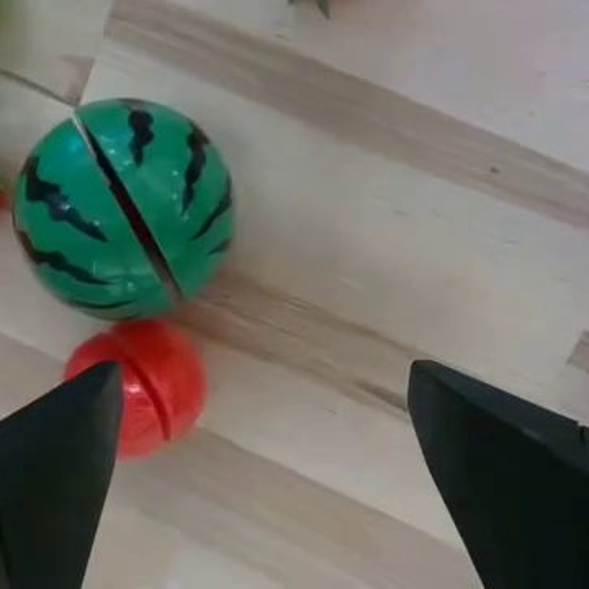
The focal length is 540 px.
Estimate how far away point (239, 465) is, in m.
0.197
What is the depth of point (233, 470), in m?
0.197
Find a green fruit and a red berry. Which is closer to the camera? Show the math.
Green fruit: pixel (125, 188), depth ≈ 12.9 cm
Red berry: pixel (151, 349), depth ≈ 15.8 cm
Comparison: 12.9 < 15.8
Closer to the camera: green fruit
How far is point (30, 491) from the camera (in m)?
0.065
